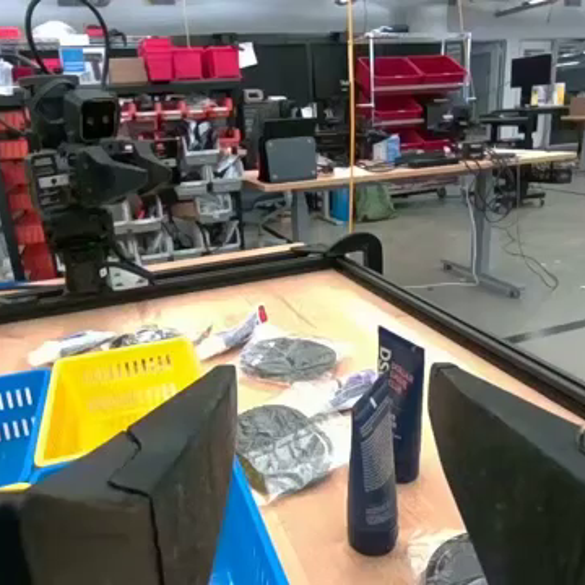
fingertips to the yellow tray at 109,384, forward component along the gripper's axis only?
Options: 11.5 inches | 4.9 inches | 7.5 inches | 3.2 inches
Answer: 11.5 inches
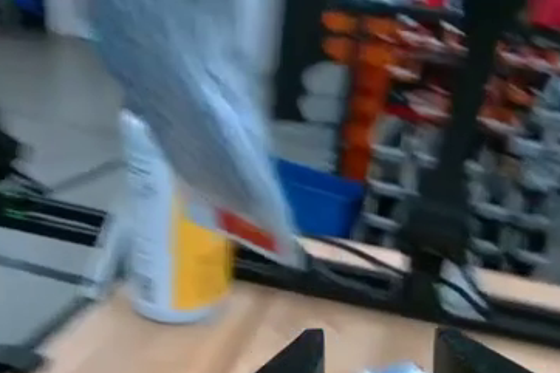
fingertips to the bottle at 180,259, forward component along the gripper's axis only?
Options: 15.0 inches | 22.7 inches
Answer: 15.0 inches
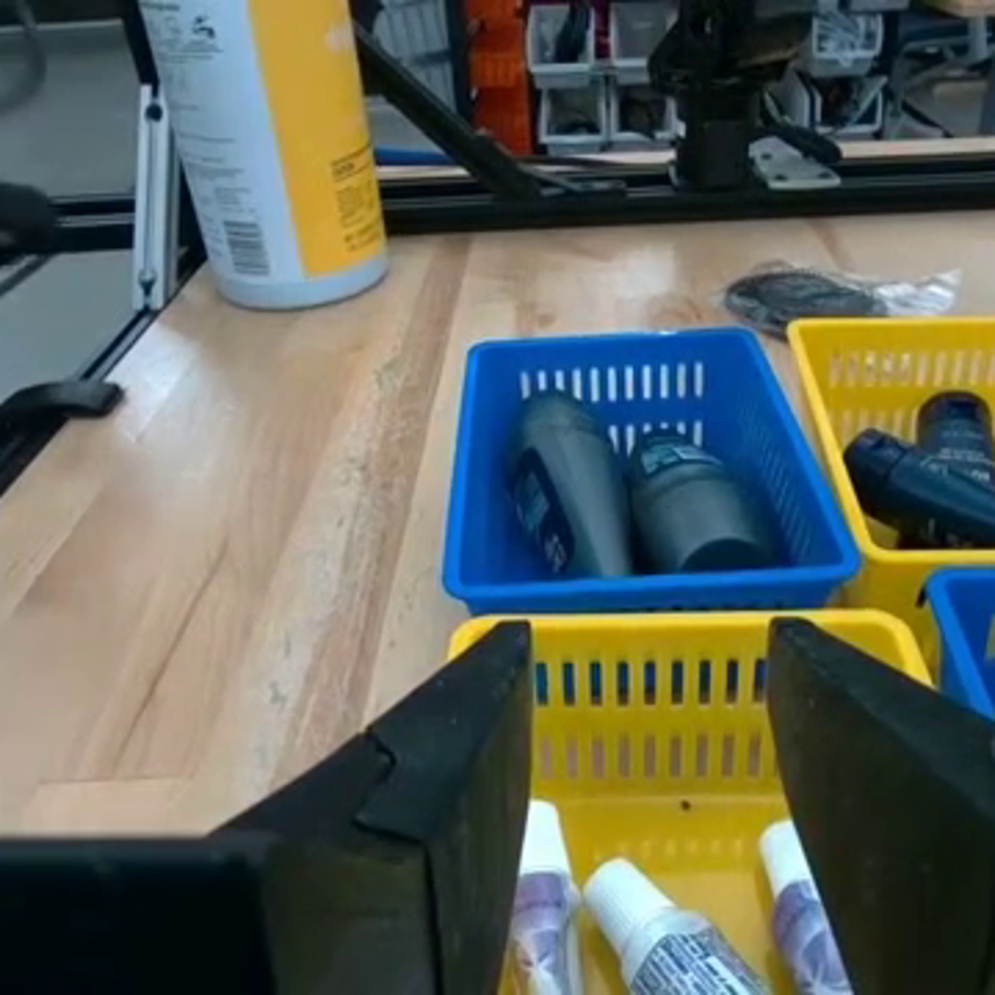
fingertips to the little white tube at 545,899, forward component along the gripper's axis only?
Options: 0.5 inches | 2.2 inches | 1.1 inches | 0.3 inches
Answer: 2.2 inches
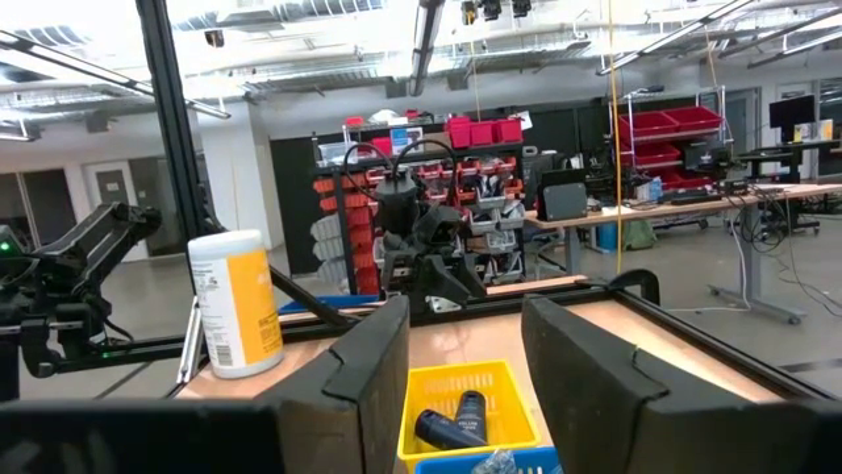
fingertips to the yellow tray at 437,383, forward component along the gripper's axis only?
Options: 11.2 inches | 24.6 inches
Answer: 11.2 inches
